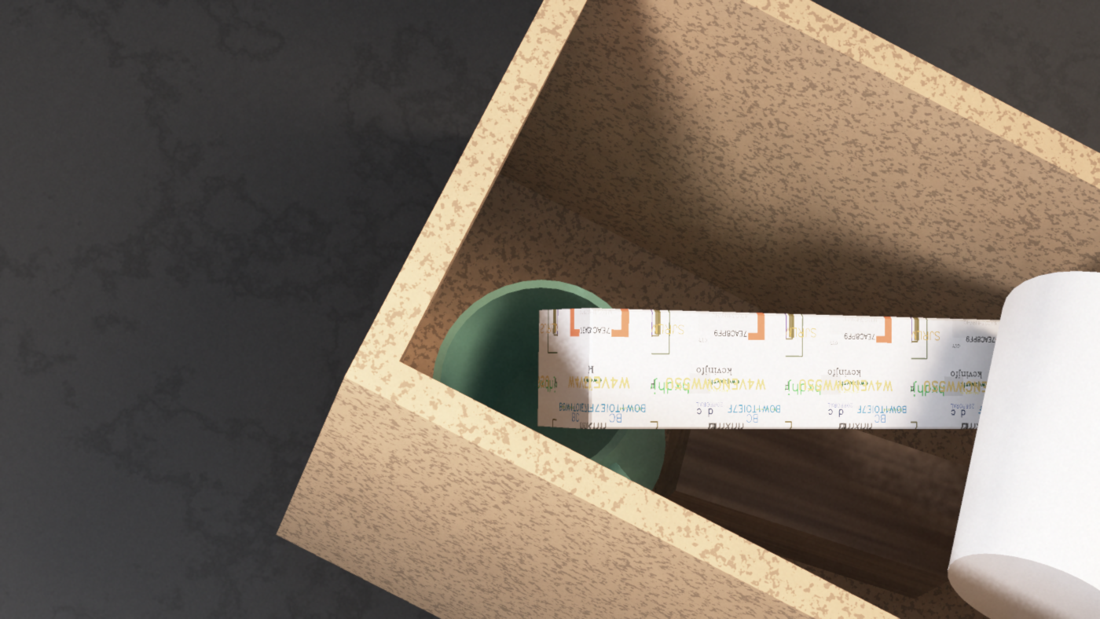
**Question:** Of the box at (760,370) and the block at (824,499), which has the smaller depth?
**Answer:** box

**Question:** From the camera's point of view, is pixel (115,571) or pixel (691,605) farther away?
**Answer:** pixel (115,571)

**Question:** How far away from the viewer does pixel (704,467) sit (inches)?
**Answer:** 34.7

